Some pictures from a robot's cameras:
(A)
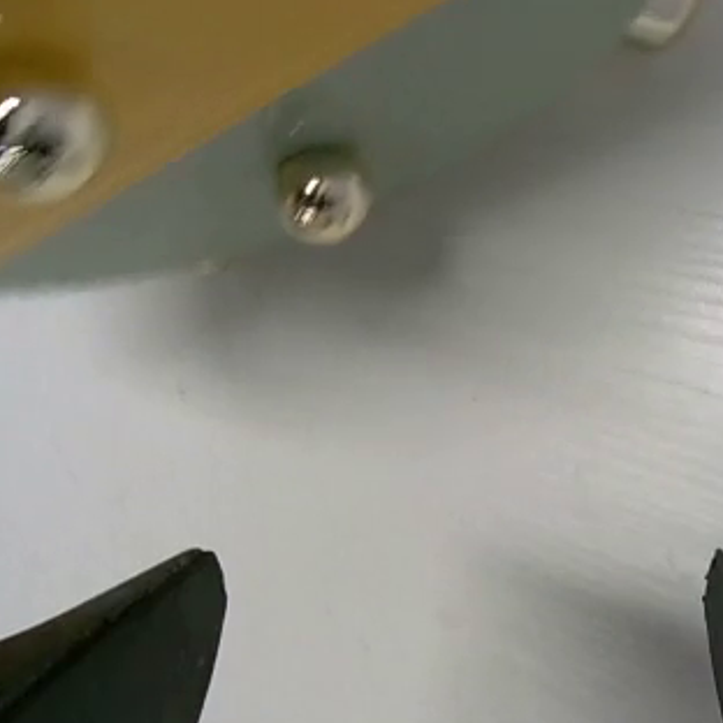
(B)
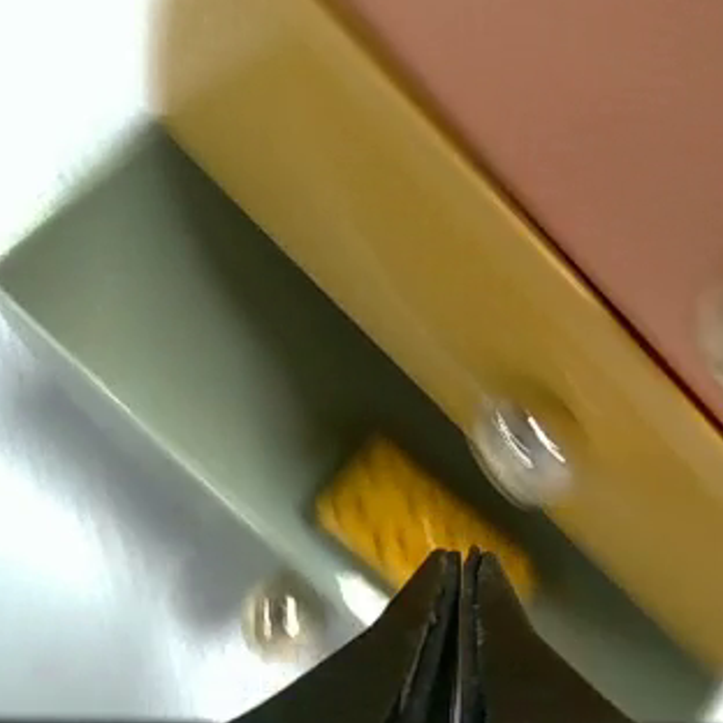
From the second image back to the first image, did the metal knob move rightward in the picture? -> no
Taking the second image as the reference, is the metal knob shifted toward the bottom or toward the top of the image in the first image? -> toward the top
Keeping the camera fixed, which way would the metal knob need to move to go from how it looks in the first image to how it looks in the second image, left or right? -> right
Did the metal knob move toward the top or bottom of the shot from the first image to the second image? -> bottom
